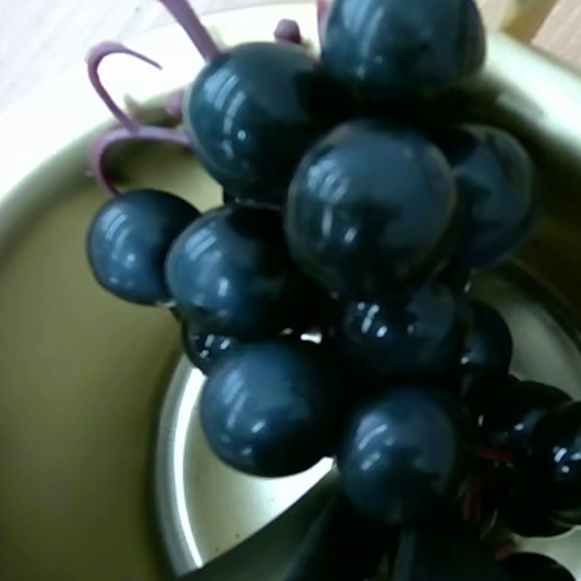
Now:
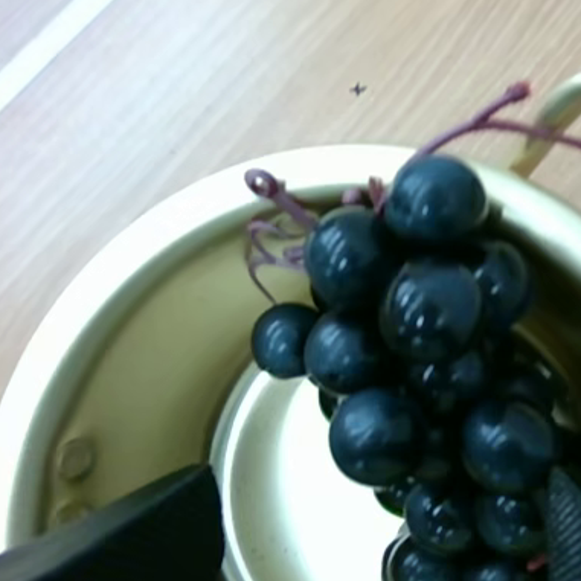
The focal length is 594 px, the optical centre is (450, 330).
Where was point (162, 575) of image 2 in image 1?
on the gripper
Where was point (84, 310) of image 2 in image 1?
out of view
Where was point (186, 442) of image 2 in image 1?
[121, 434]
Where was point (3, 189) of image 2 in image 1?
out of view
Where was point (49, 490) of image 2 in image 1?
out of view
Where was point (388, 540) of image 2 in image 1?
hidden
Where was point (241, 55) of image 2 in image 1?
out of view
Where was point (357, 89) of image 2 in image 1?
out of view
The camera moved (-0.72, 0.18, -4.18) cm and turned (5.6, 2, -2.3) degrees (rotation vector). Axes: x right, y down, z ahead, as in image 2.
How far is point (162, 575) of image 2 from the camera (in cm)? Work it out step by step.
Match in image 1: it moves with the camera, so can't triangulate
Estimated depth ≈ 9.3 cm
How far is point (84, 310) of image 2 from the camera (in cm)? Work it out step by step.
Match in image 1: out of view, so can't triangulate
Estimated depth ≈ 13.4 cm
